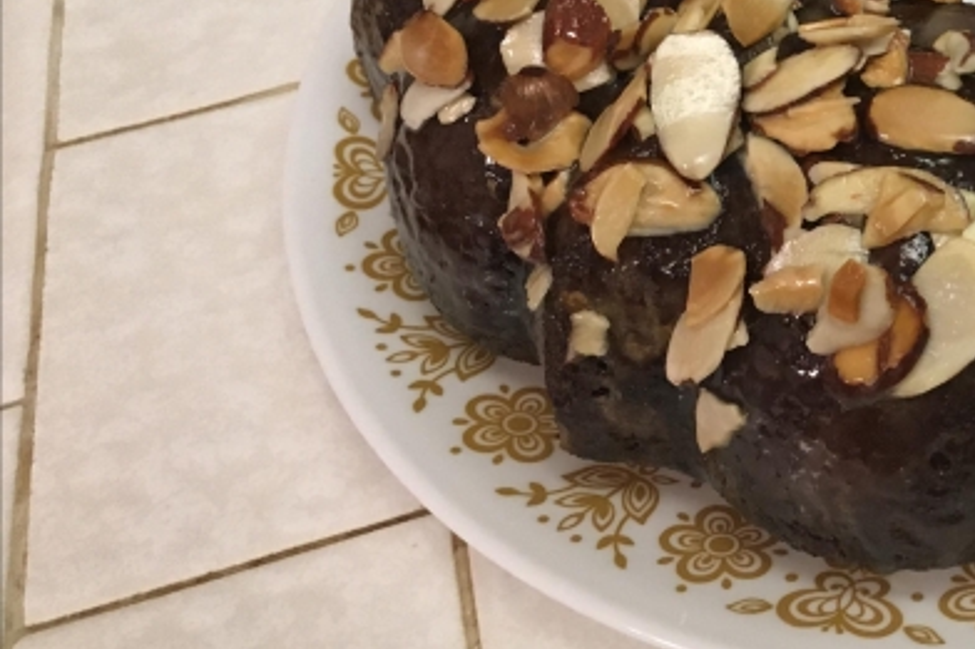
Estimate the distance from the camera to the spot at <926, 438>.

around 33.7 centimetres

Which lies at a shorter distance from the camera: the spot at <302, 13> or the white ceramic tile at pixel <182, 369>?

the white ceramic tile at pixel <182, 369>

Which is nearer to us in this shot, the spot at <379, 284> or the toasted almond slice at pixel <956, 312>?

the toasted almond slice at pixel <956, 312>

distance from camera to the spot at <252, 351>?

around 42.5 centimetres

